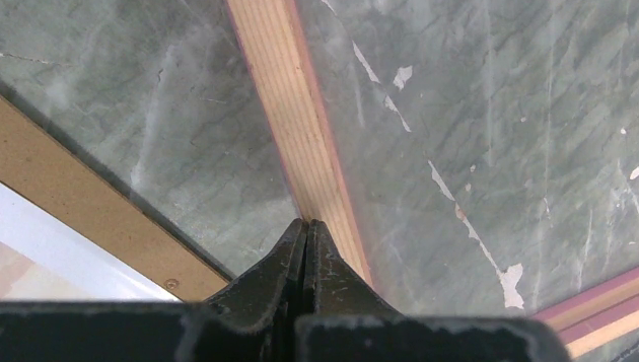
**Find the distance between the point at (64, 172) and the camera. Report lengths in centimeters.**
About 13.7 centimeters.

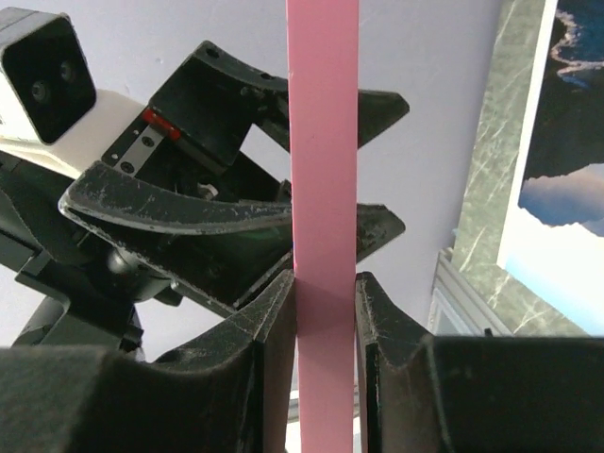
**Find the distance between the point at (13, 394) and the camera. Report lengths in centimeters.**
About 3.3 centimeters.

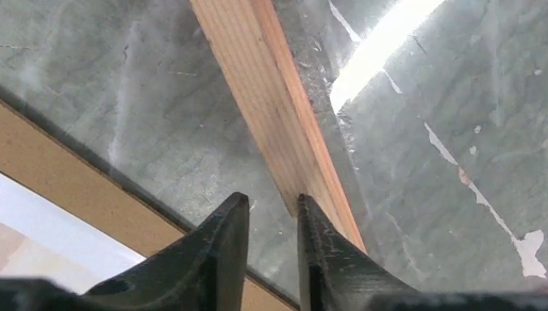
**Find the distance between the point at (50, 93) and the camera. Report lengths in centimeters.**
About 14.3 centimeters.

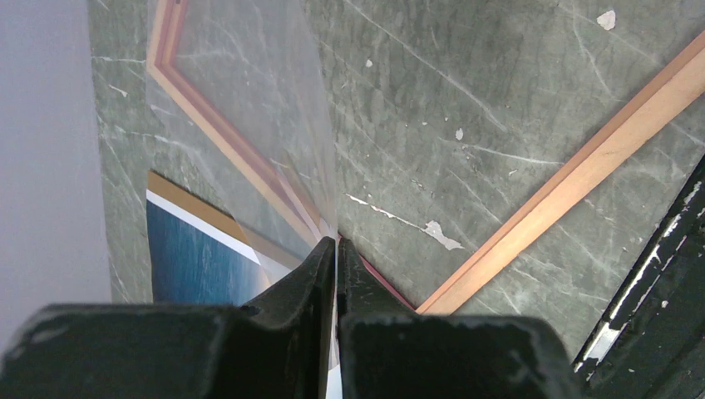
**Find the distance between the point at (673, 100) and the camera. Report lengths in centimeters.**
About 18.4 centimeters.

